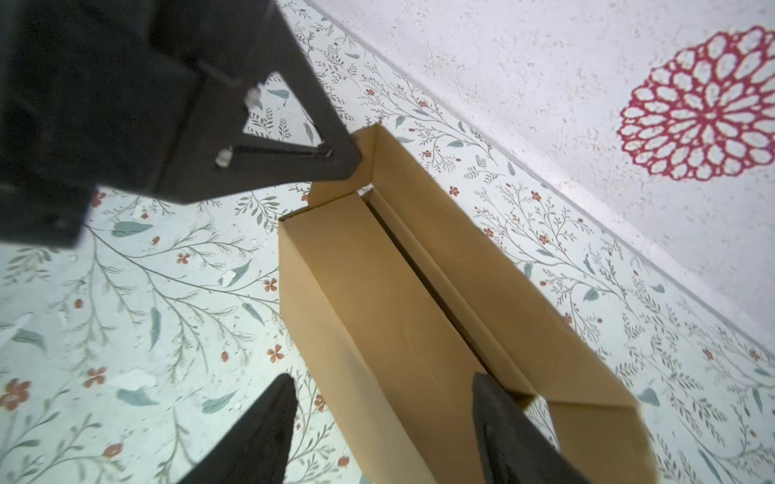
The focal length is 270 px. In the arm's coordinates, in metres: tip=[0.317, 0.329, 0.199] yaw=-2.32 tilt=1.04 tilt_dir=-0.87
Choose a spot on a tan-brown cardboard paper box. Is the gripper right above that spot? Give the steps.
Tan-brown cardboard paper box: pixel (391, 360)
Going straight down, the gripper lands at: (345, 409)
Offset right in the picture ~ 0.008 m
Offset up in the picture ~ 0.014 m
Picture right, in the arm's axes = (cos(yaw), sin(yaw)) = (cos(-2.32), sin(-2.32)) = (-0.681, -0.732)
Picture up, in the arm's axes = (-sin(yaw), cos(yaw)) = (0.732, -0.681)
Move = offset right * picture right + offset up * picture up = 0.008 * (-0.681, -0.732) + 0.014 * (0.732, -0.681) = (0.005, -0.015) m
New position = tip + move = (0.317, 0.329) + (0.005, -0.015) = (0.322, 0.314) m
Distance to move = sqrt(0.005**2 + (-0.015)**2) = 0.016 m
Lined up (within 0.02 m)? 0.016 < 0.02, so yes
